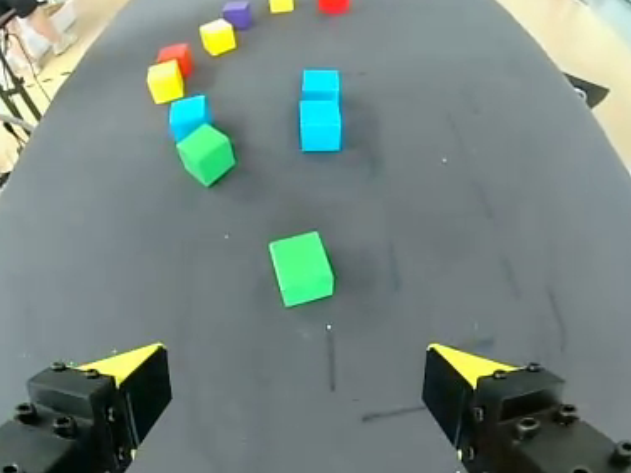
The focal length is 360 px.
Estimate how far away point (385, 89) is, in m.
0.32
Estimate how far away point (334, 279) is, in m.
0.22
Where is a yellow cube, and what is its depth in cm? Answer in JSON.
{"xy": [219, 36], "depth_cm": 35.3}
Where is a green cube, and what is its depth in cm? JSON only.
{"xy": [301, 262], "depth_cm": 19.6}
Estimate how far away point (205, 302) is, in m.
0.22
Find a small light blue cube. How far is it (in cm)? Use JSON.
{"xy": [188, 113], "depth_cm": 26.7}
